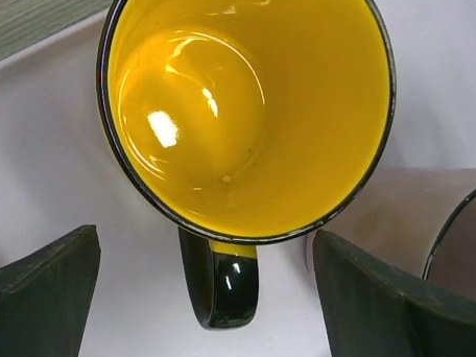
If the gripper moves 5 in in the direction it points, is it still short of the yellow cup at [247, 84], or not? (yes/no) No.
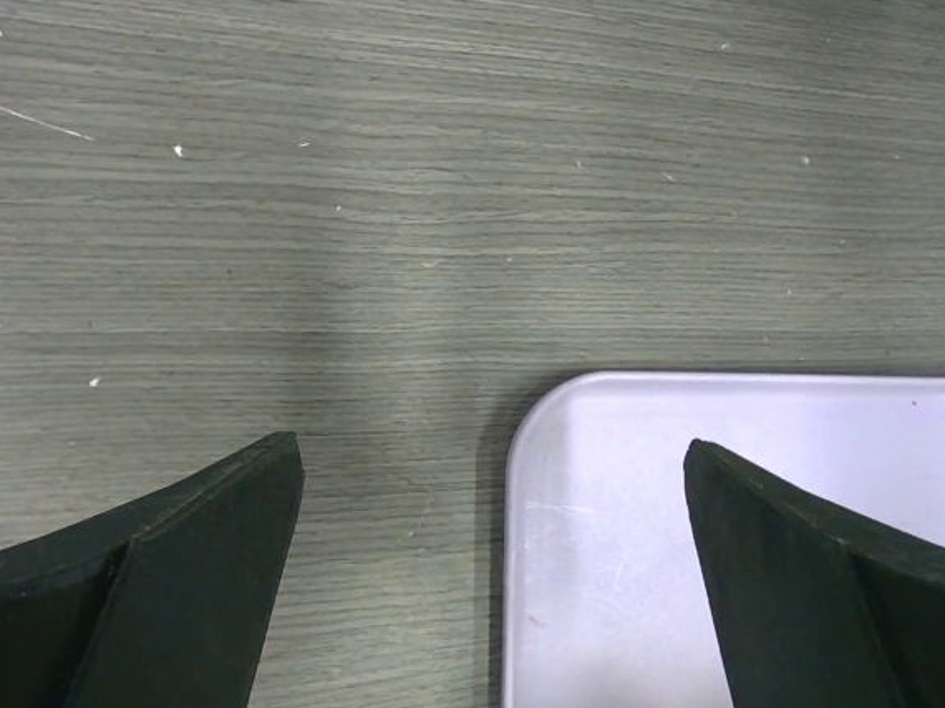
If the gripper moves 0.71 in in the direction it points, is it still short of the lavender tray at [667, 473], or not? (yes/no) Yes.
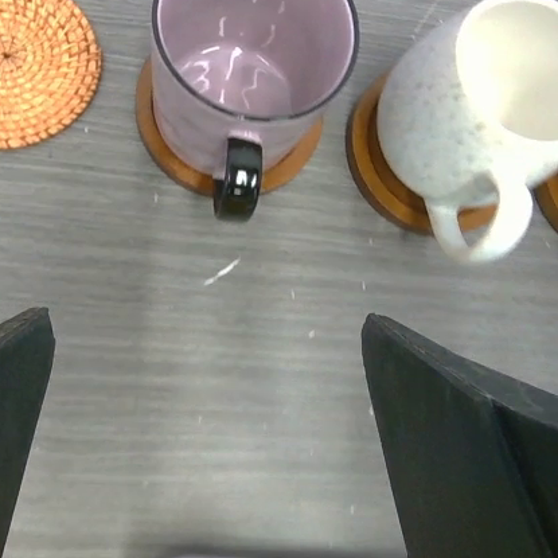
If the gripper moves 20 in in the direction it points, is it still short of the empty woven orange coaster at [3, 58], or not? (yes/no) No.
